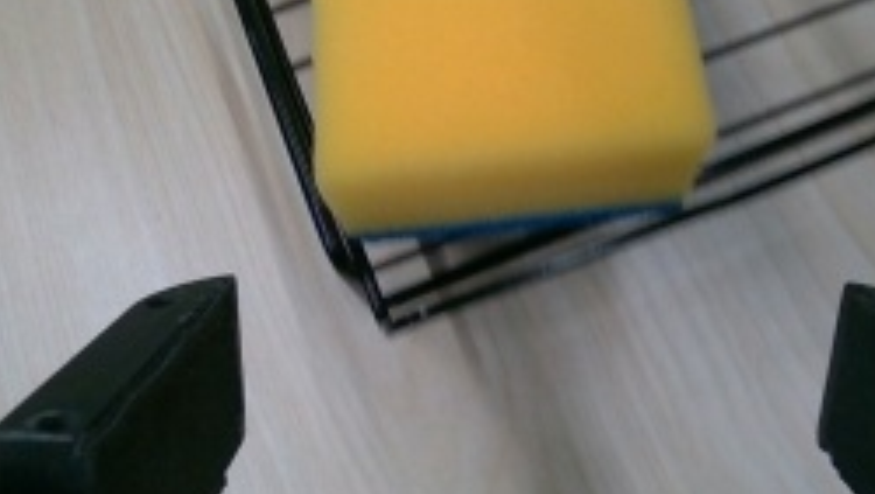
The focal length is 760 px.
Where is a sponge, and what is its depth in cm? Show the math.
Pixel: (512, 103)
Edge pixels: (316, 39), (691, 30)
Size in the image = sqrt((691 - 316)^2 + (39 - 30)^2) = 375 px
Real size ≈ 6.9 cm
Depth = focal length * real size / size in the image = 760 * 6.9 / 375 = 14.0 cm
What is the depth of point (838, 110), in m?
0.202
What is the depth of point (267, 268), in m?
0.200
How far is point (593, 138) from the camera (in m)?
0.132
